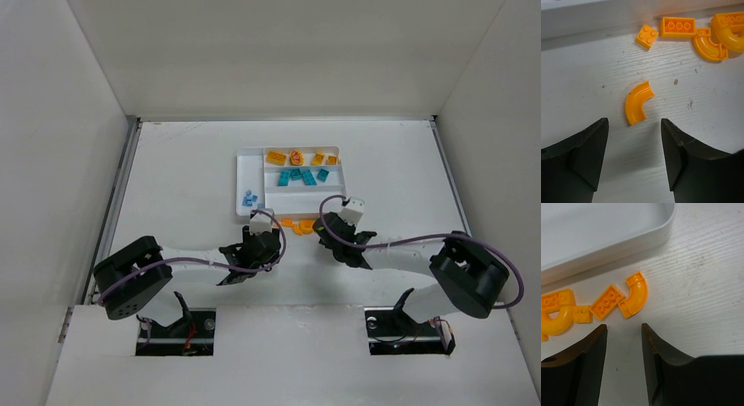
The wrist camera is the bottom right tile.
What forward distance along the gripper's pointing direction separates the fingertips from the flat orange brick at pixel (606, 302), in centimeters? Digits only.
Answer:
2
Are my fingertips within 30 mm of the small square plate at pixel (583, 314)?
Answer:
No
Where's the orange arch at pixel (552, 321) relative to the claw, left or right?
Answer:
left
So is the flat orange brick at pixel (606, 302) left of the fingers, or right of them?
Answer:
left
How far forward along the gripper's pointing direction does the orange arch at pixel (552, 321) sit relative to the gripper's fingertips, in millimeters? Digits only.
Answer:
11
